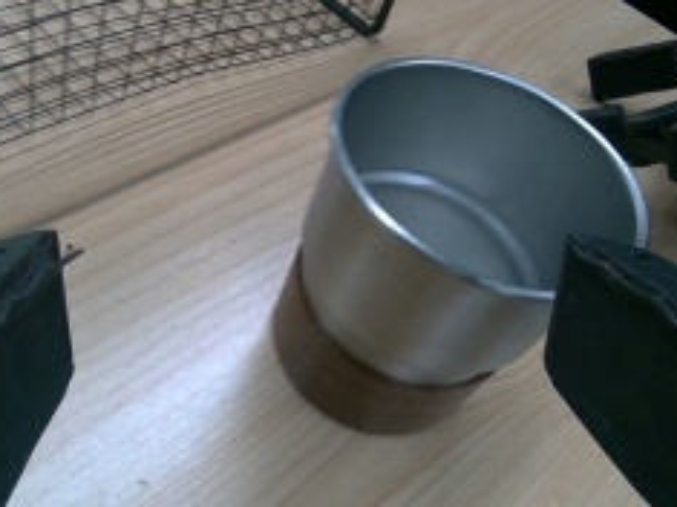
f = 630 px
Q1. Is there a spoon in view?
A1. No, there is no spoon in view.

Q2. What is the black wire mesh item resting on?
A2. A light wood-grain surface

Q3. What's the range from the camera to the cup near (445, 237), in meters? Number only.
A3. 0.209

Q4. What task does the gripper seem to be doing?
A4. Grasping a metal cup

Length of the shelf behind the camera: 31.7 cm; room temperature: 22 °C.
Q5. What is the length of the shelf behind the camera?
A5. The shelf behind the camera is 31.7 cm long.

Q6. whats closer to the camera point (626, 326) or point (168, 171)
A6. point (626, 326)

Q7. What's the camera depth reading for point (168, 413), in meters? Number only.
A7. 0.175

